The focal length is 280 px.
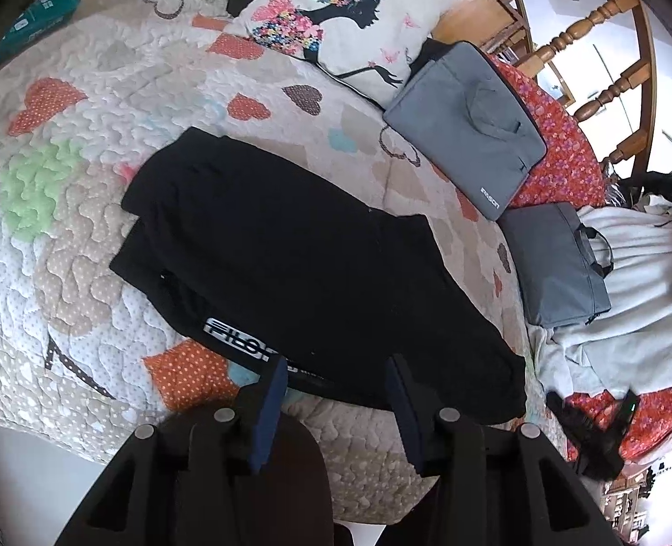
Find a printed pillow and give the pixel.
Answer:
[338, 32]

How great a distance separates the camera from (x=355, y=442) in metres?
0.226

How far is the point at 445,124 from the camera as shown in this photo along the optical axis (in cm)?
49.3

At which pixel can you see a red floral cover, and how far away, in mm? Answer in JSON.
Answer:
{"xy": [560, 155], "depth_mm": 518}

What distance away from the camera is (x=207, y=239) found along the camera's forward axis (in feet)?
0.620

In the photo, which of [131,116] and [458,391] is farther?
[458,391]

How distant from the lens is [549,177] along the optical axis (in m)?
0.581

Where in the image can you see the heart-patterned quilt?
(66, 237)

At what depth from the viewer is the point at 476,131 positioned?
0.501m

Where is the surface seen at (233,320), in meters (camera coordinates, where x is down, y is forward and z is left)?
(0.033, 0.187, 0.073)

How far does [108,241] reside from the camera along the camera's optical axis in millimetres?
148

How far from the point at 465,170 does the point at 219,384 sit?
0.610 metres

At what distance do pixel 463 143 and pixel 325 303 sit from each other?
0.506 m

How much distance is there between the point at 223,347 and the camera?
0.581 feet

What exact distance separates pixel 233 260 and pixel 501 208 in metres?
0.645

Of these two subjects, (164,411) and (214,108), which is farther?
(214,108)

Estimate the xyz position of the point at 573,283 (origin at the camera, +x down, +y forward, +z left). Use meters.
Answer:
(0.017, 0.512, -0.595)

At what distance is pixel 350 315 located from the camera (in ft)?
0.807

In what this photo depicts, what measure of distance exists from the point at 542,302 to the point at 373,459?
56.9cm

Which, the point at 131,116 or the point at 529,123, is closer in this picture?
the point at 131,116
